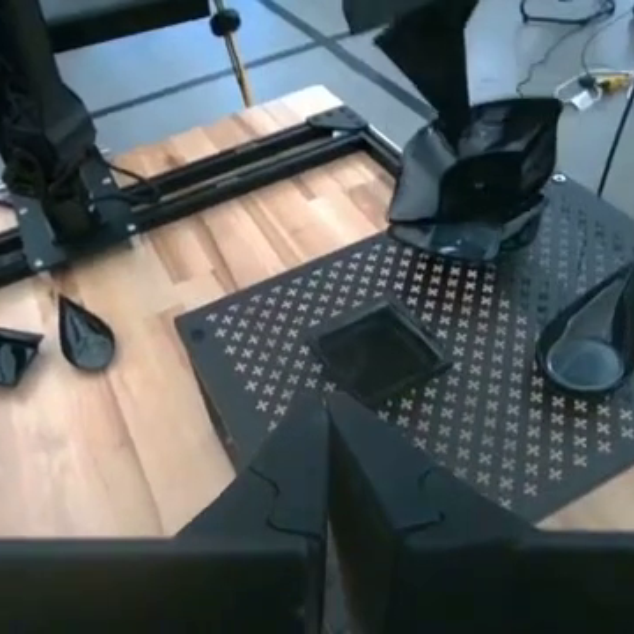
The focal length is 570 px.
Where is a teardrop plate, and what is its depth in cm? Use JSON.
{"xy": [589, 335], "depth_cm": 32.1}
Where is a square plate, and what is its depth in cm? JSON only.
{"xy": [379, 353], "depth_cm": 33.5}
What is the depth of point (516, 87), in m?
2.426
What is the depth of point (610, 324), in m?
0.319
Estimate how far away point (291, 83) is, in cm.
266.8
